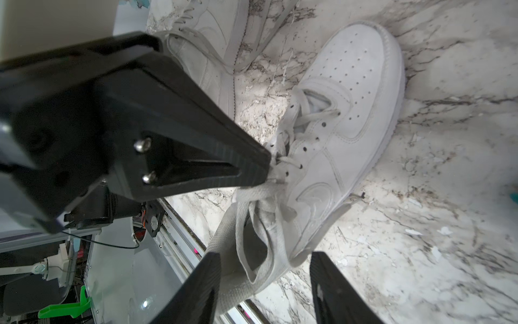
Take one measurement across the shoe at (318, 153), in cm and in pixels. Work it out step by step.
True size ~ 24.8 cm
Endpoints: (235, 304), (387, 31)
Apparent size = sqrt((387 - 235)**2 + (304 - 31)**2) = 312 px
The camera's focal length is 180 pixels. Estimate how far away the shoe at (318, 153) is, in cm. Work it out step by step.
Depth = focal length * true size / apparent size = 180 * 24.8 / 312 = 14.3 cm
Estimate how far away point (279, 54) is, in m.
0.26
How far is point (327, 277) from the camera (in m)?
0.07
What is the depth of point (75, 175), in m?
0.07
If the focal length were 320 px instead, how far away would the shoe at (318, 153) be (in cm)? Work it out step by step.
Depth = focal length * true size / apparent size = 320 * 24.8 / 312 = 25.4 cm
